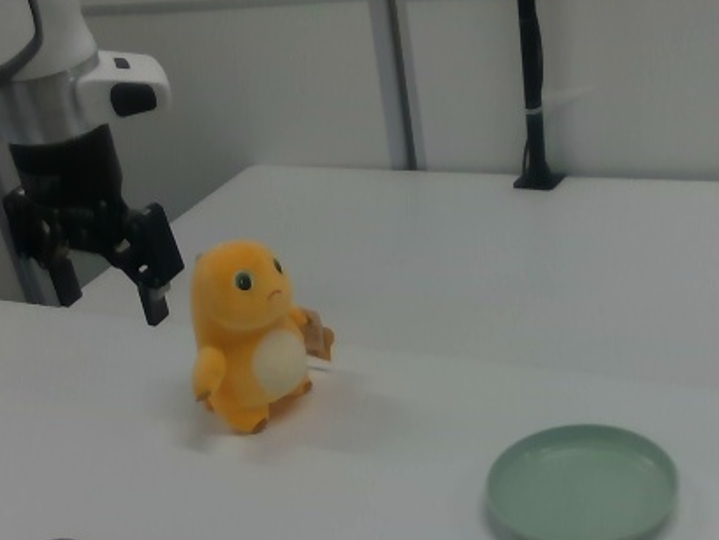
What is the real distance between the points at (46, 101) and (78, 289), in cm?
21.1
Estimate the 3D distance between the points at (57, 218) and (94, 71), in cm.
13.5
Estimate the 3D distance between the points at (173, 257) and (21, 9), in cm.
22.2
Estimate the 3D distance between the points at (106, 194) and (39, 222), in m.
0.107
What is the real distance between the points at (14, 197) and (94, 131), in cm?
10.3
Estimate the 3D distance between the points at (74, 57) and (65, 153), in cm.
7.0
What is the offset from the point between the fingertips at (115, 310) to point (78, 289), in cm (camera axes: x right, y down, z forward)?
-3.7, -2.0, 1.8
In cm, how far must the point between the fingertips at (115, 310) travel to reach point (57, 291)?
5.2
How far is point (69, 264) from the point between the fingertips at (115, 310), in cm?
5.6
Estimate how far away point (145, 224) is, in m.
0.812
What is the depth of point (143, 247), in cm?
82.3
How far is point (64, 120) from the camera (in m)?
0.760
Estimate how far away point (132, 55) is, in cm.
81.3
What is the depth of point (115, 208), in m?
0.824
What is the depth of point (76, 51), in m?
0.748
